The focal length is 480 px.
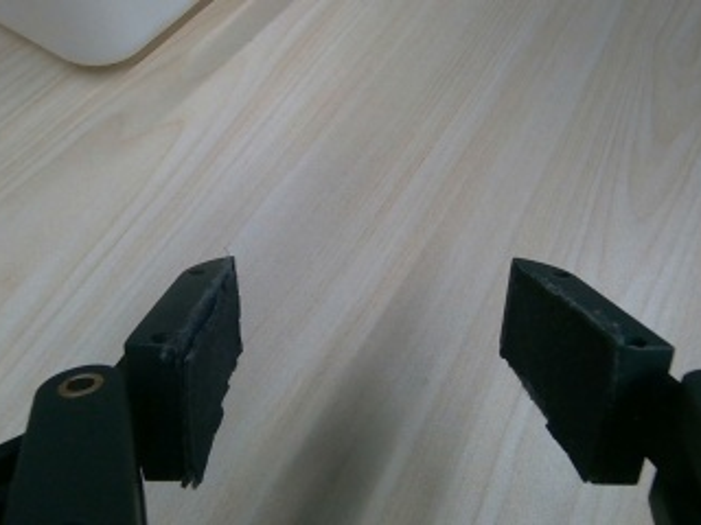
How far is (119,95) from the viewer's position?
185mm

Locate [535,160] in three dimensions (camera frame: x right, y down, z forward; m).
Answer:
(0.071, -0.039, 0.187)

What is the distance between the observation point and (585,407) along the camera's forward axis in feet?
0.26

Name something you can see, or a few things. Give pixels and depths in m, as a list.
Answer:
- white bin (84, 22): 0.175 m

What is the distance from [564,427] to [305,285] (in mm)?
92

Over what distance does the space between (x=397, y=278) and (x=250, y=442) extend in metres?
0.07

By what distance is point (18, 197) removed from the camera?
0.16 meters

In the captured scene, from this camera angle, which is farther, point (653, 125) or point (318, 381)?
point (653, 125)

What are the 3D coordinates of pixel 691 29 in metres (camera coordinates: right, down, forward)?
(0.160, -0.110, 0.230)

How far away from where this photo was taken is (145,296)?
149 mm

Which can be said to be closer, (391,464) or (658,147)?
(391,464)

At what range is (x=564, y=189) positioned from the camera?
0.596 ft

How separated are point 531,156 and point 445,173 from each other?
0.04 meters

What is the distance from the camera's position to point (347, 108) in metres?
0.19

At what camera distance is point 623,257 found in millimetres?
170

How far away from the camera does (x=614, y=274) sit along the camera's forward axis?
16.7 cm

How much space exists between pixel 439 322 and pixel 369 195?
52 mm

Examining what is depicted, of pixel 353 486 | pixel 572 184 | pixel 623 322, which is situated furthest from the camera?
pixel 572 184
